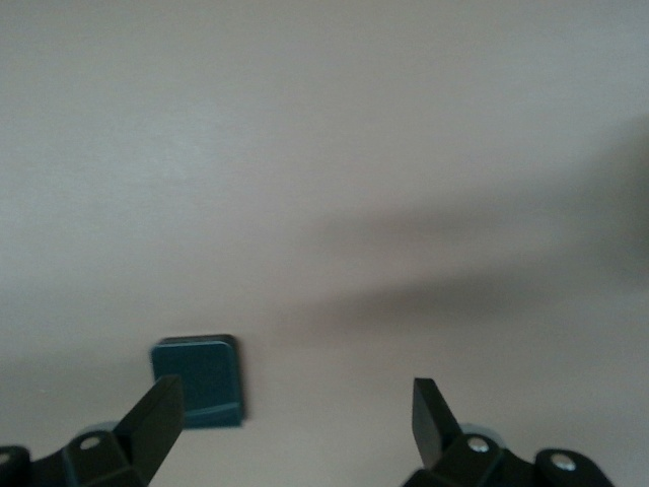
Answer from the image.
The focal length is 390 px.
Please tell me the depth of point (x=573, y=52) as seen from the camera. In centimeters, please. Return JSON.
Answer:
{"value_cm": 30.2}
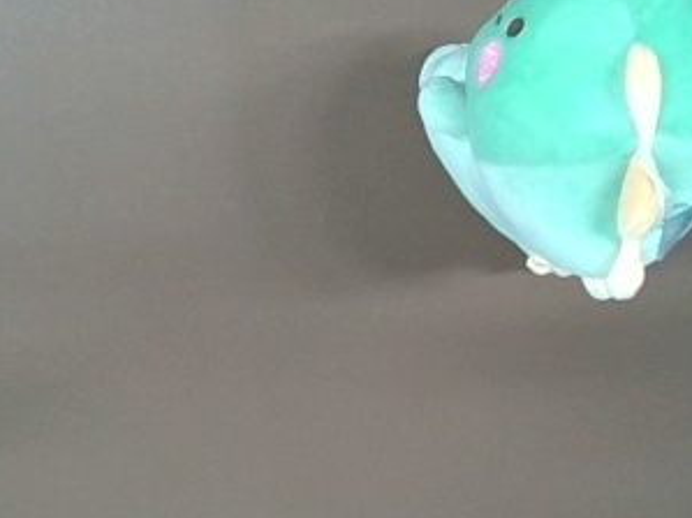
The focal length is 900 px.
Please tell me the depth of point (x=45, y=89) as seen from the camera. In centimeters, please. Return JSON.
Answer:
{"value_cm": 48.8}
